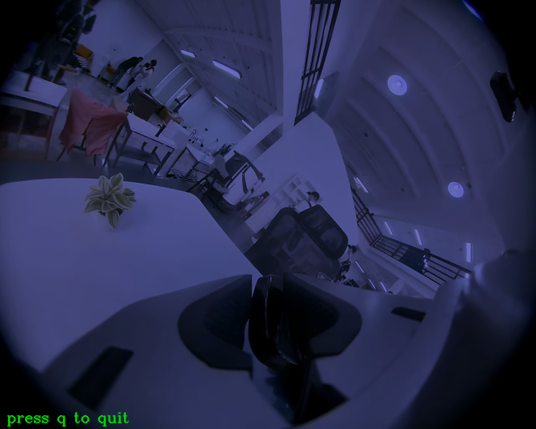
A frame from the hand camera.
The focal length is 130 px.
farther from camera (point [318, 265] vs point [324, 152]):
point [324, 152]
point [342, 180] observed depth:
3.3 metres
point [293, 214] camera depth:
0.7 metres
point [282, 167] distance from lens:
3.4 metres
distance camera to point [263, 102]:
3.0 metres
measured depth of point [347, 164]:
6.9 metres
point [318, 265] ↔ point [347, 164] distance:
8.4 metres
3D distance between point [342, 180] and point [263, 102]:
3.2 metres
